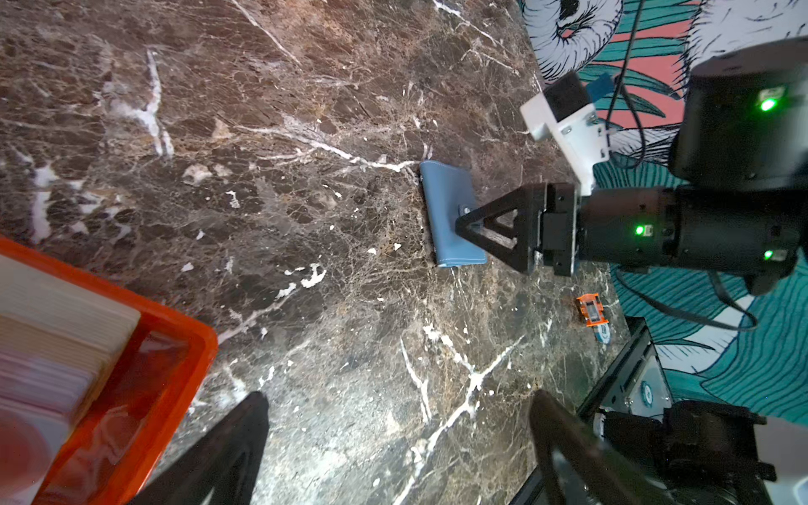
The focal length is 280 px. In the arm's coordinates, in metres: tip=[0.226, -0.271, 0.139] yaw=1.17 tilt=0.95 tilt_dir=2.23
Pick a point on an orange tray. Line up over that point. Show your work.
Orange tray: pixel (105, 461)
Where the gripper would land: (286, 376)
Offset right in the image ~ -0.082 m
Offset up in the image ~ -0.032 m
Image right, in the arm's axes = (cos(yaw), sin(yaw)) = (cos(1.17), sin(1.17)) = (0.390, 0.921)
Image up, in the arm's axes = (-sin(yaw), cos(yaw)) = (-0.921, 0.390)
Move = offset right * image right + offset up * image up = -0.082 * (0.390, 0.921) + (-0.032) * (-0.921, 0.390) = (-0.003, -0.088) m
Target = tip + move = (0.226, -0.271) + (-0.003, -0.088) = (0.223, -0.359) m
Length of the move = sqrt((-0.003)**2 + (-0.088)**2) = 0.088 m
Lined up before the move (within 0.02 m)? 0.088 >= 0.02, so no
